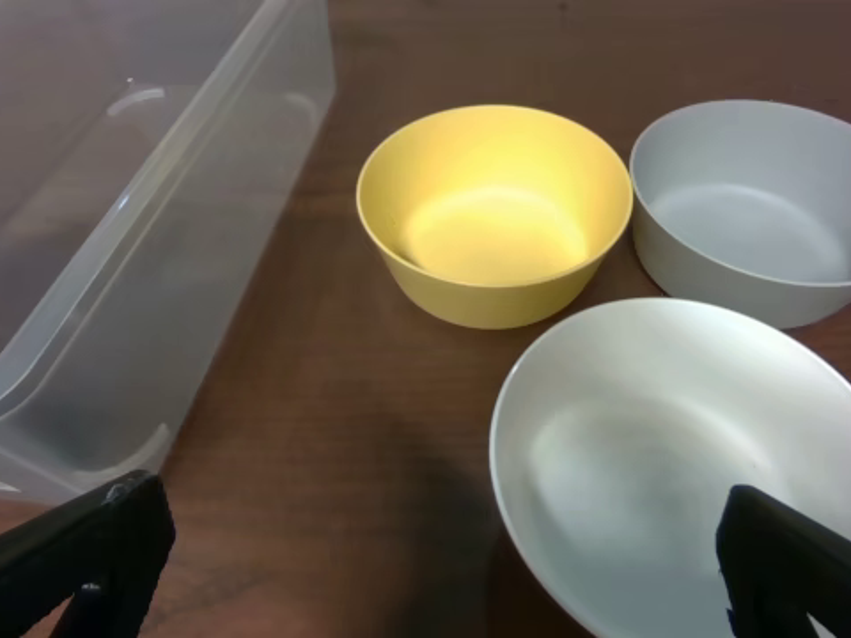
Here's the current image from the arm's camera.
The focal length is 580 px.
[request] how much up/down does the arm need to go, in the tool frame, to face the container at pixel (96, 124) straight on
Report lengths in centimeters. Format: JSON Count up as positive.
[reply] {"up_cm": 3.0}
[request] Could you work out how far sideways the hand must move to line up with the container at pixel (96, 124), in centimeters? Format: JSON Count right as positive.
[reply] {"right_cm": -22.6}
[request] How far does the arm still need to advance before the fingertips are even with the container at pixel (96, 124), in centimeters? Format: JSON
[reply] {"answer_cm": 32.1}
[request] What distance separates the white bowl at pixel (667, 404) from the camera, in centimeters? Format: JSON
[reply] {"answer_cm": 22.5}
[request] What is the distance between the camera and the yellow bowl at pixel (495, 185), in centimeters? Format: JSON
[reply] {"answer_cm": 30.4}
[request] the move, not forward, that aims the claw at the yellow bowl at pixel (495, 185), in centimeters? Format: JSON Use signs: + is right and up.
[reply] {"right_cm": 3.0, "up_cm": 0.8}
